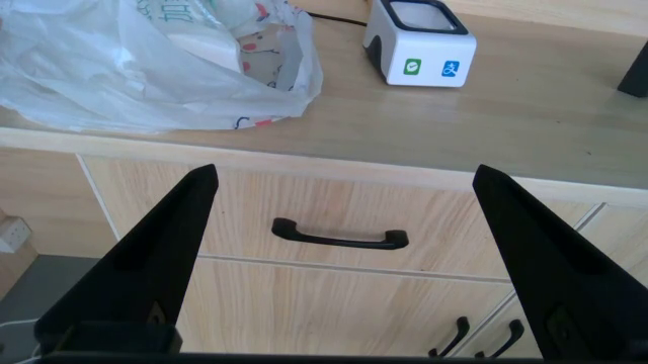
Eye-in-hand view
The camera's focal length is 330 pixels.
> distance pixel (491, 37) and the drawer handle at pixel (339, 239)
Close to 0.452 m.
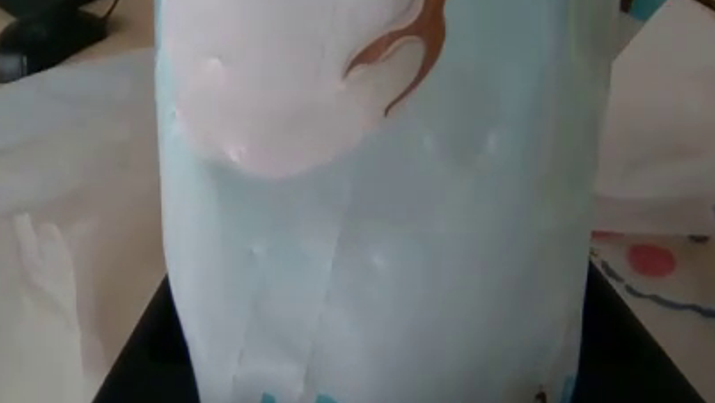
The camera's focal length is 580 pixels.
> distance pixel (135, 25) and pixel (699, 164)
Close to 0.379 m.
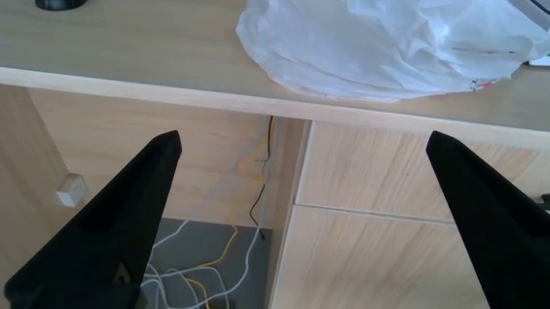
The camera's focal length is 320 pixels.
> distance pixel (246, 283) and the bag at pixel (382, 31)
Close to 1.015 m.
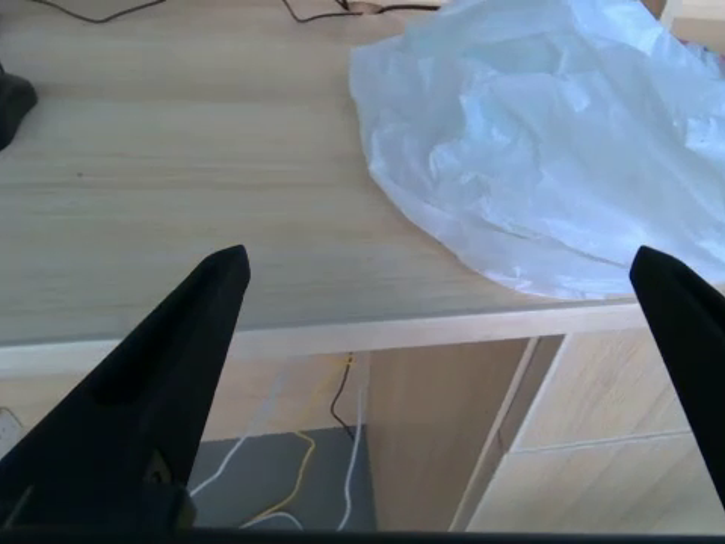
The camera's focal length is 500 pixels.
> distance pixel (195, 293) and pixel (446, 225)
Close to 0.155 m.
